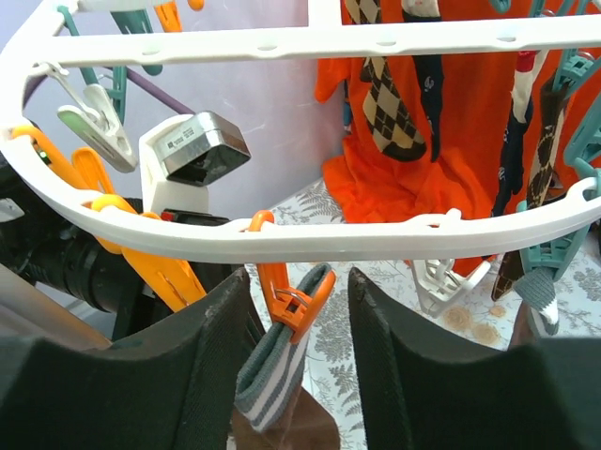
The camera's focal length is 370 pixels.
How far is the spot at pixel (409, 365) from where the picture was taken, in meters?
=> Its depth is about 0.071 meters.
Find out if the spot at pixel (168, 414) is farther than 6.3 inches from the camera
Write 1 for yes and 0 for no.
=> 0
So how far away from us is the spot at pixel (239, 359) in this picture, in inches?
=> Roughly 5.5 inches.
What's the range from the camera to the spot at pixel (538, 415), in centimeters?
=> I'd say 3.8 centimeters.
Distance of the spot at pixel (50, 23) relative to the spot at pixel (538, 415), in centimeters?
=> That's roughly 27.3 centimeters.
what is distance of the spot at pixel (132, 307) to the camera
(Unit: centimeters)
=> 20.2 centimeters or so.
